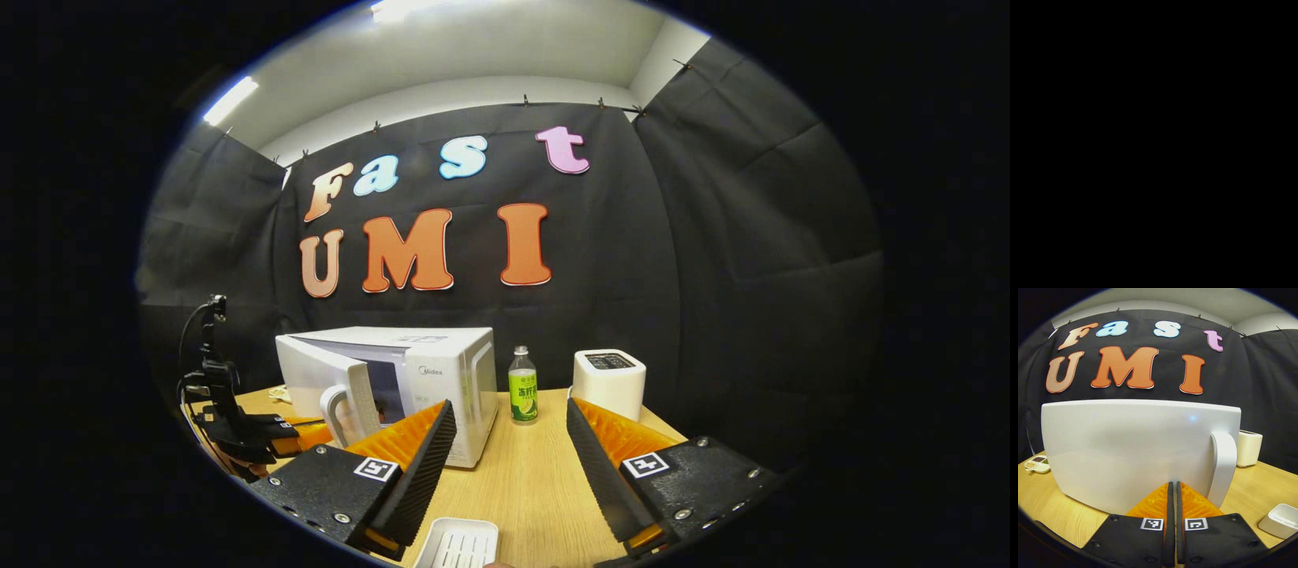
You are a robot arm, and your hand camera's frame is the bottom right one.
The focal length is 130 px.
From this vantage point, how far off is the microwave door at x=1126, y=451? No need to be exact. Write numbers in words.
Answer:
fourteen centimetres
Tell me how far into the scene the spot at pixel x=1105, y=510 sits, measured from the camera. No need to be exact. Write numbers in words.
Answer:
sixteen centimetres
Depth of the spot at pixel x=1107, y=394 from the viewer? No need to be exact. Write numbers in words.
Answer:
sixty-three centimetres
nearer the camera? the door handle at x=1224, y=463 or the spot at pixel x=1211, y=390
Answer:
the door handle at x=1224, y=463
Give me the direct distance from the spot at pixel x=1211, y=390 to the door handle at x=1224, y=463. No need to be exact. Write numbers in words.
Answer:
seventy-four centimetres
depth of the spot at pixel x=1156, y=396 relative to the spot at pixel x=1184, y=515, how much more
No need to be exact. Write numbers in words.
Answer:
sixty centimetres
